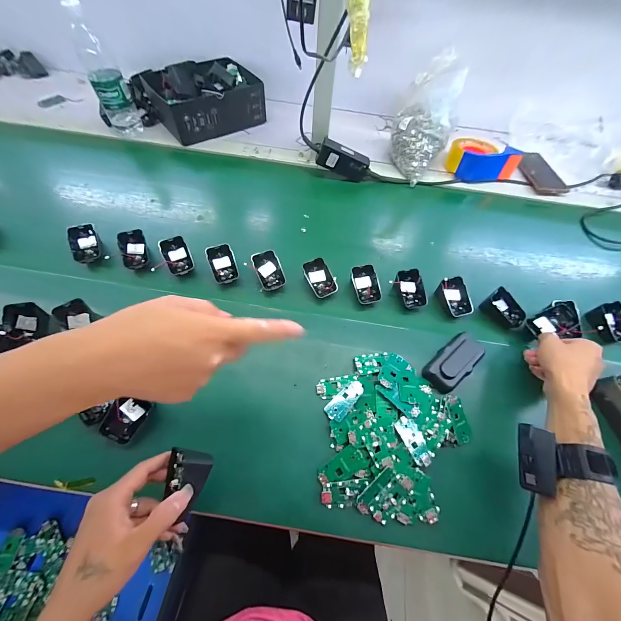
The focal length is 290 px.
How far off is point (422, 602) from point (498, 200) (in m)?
1.17

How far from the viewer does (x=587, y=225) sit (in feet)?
2.16

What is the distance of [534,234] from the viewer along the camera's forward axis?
69.9 cm

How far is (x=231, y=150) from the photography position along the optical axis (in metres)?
0.70

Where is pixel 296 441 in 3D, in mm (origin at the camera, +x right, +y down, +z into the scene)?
(-20, 188, 411)

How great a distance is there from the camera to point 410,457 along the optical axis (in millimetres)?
380

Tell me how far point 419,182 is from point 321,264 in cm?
36.2

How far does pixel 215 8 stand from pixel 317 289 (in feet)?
4.01

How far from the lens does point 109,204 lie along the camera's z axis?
596mm

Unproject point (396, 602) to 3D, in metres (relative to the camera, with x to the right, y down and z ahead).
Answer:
(0.257, 0.877, 0.858)

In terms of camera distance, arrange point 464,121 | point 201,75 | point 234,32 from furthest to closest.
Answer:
point 234,32
point 464,121
point 201,75

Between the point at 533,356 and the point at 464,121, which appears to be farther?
the point at 464,121

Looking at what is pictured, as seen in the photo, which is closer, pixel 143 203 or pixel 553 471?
pixel 553 471

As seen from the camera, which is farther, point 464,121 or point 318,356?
point 464,121

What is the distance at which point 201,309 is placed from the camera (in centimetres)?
27.5

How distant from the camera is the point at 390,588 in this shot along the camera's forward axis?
2.854 ft

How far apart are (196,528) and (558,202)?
3.293ft

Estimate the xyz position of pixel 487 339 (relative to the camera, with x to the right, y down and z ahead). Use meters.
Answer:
(0.293, 0.048, 0.471)

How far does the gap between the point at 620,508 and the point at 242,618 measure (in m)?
0.50

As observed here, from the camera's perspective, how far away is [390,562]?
89.7 centimetres

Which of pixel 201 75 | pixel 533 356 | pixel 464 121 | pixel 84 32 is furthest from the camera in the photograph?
pixel 464 121

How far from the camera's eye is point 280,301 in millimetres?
527

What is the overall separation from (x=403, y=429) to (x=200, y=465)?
0.26m
